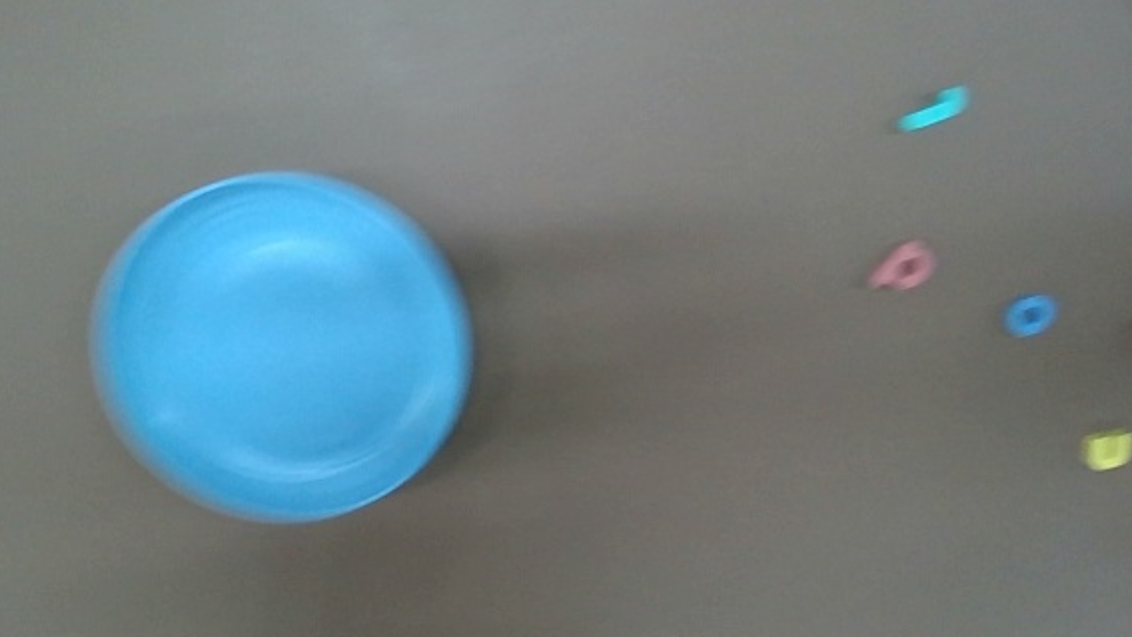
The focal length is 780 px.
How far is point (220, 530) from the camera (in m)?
0.48
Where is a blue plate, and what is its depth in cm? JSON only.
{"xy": [284, 340], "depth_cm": 44.1}
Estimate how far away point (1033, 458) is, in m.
0.51
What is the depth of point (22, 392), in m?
0.45
